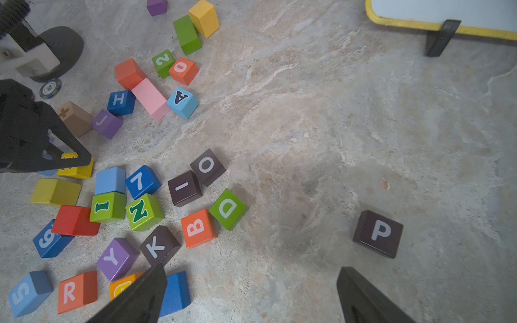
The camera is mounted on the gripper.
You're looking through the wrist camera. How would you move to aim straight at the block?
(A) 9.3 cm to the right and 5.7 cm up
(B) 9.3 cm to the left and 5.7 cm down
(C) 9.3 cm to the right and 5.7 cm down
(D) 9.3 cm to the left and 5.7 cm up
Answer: (D)
